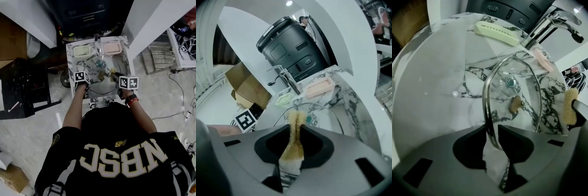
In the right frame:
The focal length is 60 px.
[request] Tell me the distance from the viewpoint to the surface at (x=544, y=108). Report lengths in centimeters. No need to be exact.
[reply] 24 centimeters
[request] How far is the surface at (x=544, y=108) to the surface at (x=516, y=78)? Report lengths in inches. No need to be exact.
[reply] 9 inches
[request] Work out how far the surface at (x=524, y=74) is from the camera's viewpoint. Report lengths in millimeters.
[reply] 254 millimeters
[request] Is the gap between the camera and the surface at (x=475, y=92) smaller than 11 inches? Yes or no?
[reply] yes
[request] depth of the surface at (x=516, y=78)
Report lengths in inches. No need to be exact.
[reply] 11 inches
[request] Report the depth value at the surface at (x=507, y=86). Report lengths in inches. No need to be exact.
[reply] 9 inches
